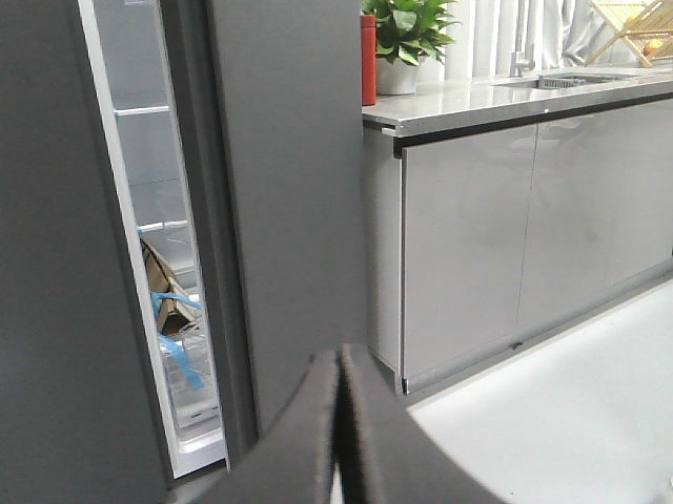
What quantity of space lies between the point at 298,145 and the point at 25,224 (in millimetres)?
499

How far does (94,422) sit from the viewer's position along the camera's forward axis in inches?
41.42

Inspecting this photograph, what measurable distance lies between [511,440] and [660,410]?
468 millimetres

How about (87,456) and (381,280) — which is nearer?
(87,456)

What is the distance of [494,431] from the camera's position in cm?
133.1

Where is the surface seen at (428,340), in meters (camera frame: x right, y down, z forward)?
(0.270, 0.286, 1.467)

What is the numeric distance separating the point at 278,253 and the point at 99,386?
0.442m

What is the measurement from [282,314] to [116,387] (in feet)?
1.197

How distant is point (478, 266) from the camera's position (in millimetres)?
1508

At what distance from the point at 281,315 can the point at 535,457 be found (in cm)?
71.8

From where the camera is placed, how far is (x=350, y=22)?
3.390 ft

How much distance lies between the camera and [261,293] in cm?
104.6

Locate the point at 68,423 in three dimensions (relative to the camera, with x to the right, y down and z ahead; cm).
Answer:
(-51.7, 36.0, 102.3)

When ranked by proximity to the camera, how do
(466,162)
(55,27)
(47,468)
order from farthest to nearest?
(466,162) → (47,468) → (55,27)

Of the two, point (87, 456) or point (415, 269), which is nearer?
point (87, 456)

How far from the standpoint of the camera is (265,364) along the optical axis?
1090mm

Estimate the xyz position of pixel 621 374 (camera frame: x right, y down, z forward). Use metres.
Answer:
(0.864, 0.403, 1.563)

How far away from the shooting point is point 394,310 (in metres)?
1.392

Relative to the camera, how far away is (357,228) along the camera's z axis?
1215 mm

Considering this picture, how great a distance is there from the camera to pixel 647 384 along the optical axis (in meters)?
1.526

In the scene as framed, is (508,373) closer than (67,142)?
No

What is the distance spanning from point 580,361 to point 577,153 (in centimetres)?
64.5

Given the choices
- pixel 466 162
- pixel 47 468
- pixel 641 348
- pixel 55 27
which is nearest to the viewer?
pixel 55 27
